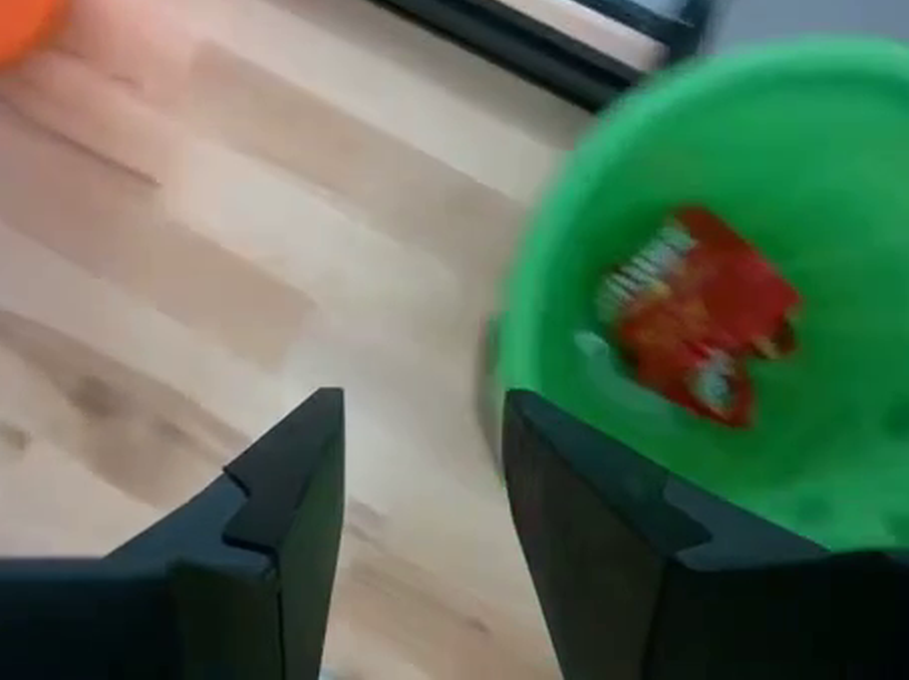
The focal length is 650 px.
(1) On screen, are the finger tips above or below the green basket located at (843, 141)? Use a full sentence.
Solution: The finger tips appear below the green basket located at (843, 141) in the picture.
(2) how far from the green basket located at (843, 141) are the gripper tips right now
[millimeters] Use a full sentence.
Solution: Right now, the green basket located at (843, 141) is 176 mm from the gripper tips.
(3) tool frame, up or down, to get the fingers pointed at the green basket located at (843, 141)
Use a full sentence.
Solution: To aim directly at the green basket located at (843, 141), the end effector must shift, in its own frame, up.
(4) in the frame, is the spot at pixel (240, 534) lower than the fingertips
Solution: Yes.
